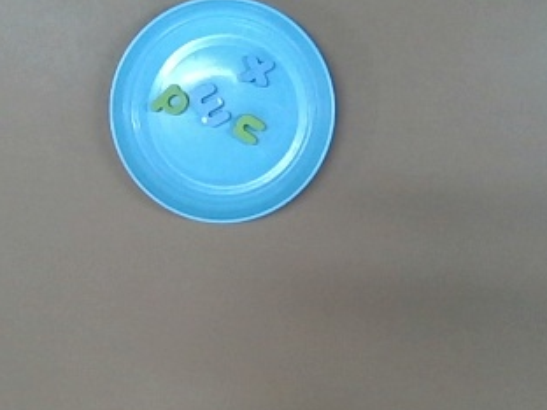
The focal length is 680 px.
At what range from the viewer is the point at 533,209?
648 millimetres

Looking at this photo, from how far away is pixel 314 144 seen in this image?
61.3 cm

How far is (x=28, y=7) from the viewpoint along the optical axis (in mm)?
597

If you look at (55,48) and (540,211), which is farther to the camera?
(540,211)

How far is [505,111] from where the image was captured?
0.633 metres

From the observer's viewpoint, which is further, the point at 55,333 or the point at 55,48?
the point at 55,333

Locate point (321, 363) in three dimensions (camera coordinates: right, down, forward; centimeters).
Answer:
(4.6, 15.3, 66.0)

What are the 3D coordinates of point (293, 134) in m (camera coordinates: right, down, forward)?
(0.017, -0.064, 0.618)

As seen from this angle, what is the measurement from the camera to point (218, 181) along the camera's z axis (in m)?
0.624

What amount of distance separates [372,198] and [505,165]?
0.126 m

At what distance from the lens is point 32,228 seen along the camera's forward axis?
0.628m

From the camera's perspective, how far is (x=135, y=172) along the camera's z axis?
0.603 meters

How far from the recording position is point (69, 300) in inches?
25.20

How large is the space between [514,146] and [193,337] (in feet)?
1.144

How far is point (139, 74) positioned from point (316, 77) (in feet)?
0.515

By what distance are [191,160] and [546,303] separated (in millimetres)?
362

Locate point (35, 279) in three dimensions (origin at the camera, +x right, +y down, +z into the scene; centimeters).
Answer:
(-22.7, 7.1, 63.6)

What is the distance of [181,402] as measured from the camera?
0.660 metres

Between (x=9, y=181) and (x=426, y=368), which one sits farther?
(x=426, y=368)

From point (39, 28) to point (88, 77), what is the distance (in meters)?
0.062

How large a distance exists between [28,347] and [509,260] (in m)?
0.467
